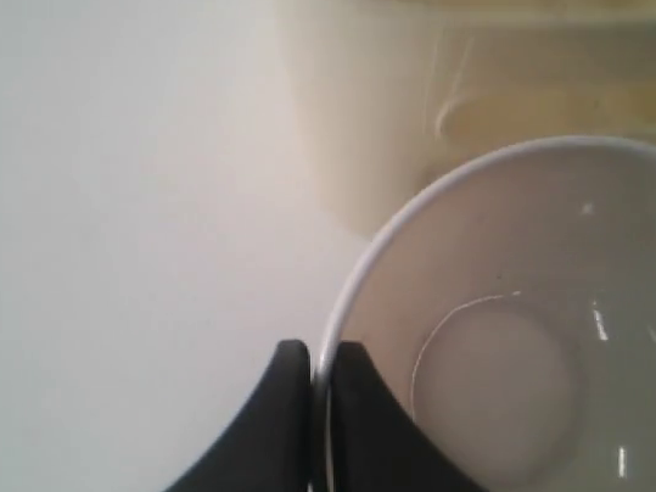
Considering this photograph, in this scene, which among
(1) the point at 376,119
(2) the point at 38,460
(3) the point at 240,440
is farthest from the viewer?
(1) the point at 376,119

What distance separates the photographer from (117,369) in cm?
25.2

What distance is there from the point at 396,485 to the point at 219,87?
0.878 feet

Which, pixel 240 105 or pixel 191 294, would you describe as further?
pixel 240 105

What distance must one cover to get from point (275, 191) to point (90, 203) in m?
0.088

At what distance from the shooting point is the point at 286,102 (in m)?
0.303

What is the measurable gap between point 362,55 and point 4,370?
217 millimetres

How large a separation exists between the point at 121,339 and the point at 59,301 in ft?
0.112

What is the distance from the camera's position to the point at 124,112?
301 mm

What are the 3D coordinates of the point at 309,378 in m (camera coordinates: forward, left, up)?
(0.102, 0.003, -0.022)

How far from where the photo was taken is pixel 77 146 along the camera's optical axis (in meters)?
0.293

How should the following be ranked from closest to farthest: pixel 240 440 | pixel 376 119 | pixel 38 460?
pixel 240 440 → pixel 38 460 → pixel 376 119

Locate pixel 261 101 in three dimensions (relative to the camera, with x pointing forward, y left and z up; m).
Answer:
(0.304, 0.034, 0.074)

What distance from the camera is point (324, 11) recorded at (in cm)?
31.4

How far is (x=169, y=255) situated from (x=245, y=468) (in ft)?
0.682

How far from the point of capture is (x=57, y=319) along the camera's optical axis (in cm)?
26.0

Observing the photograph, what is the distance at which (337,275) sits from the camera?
26.9 centimetres

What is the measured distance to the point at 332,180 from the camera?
28.4 centimetres

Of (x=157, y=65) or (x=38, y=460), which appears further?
(x=157, y=65)

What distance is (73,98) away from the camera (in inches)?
11.95

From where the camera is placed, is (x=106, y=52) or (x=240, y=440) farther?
(x=106, y=52)

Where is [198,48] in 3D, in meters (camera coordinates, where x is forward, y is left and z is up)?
(0.316, 0.069, 0.106)

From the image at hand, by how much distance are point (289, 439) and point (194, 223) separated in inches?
8.16
